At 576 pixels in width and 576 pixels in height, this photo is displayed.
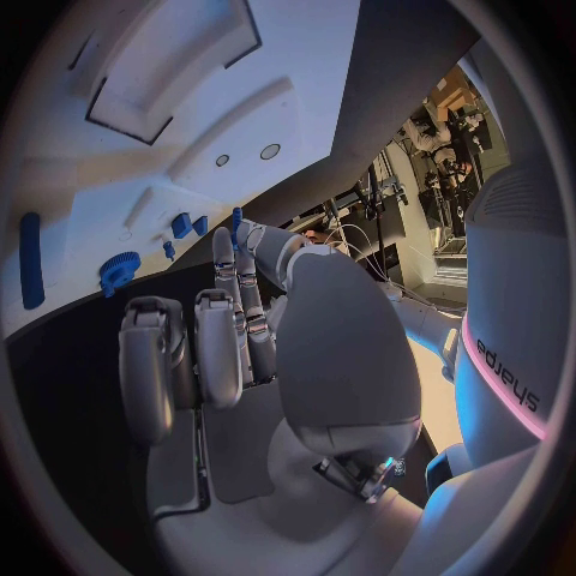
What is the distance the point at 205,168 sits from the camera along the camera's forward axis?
11.5 cm

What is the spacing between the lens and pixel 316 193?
0.423m

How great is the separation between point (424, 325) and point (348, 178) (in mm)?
392

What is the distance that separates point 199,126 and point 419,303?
21.56 inches

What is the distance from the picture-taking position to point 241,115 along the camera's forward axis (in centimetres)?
8.4

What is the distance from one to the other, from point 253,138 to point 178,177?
0.067m

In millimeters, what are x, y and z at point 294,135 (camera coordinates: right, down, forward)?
(11, -122, 134)

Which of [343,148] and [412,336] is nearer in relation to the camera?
[343,148]

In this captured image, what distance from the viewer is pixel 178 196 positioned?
5.01 inches

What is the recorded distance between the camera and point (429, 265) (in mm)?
2406

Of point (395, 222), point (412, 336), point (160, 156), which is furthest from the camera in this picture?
point (395, 222)

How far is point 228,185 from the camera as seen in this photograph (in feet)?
0.531

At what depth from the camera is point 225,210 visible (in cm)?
22.3

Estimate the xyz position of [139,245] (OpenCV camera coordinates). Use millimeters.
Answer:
(-181, -43, 154)

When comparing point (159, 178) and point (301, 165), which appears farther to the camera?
point (301, 165)

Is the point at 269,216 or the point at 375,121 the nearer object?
the point at 375,121

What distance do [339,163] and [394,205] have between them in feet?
4.310

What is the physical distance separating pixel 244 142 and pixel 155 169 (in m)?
0.072

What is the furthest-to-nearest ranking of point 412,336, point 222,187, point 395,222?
point 395,222 > point 412,336 > point 222,187

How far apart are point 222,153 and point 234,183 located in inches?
2.26

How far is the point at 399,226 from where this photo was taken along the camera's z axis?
3.940 feet

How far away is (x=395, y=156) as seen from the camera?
2040 millimetres

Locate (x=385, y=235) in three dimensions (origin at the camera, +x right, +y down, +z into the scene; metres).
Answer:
(0.924, -0.376, 1.265)
